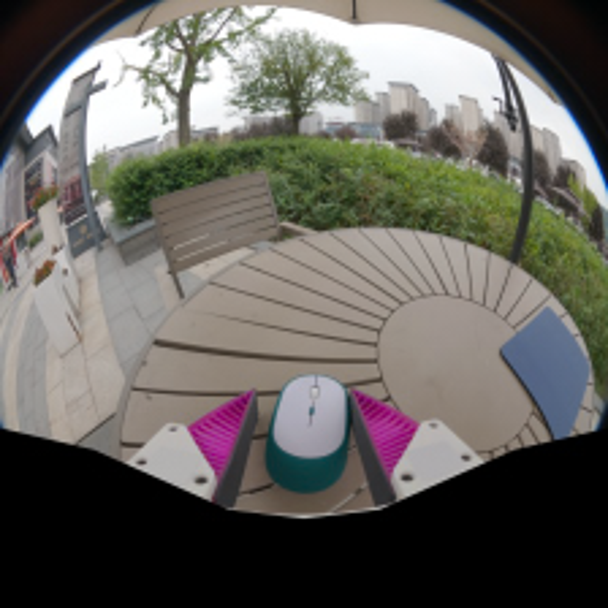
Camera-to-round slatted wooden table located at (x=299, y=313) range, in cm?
29.3 cm.
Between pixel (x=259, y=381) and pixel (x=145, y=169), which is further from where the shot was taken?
Pixel (x=145, y=169).
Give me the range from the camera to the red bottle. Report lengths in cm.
I don't see any red bottle in this image.
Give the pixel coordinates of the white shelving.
I don't see any white shelving in this image.
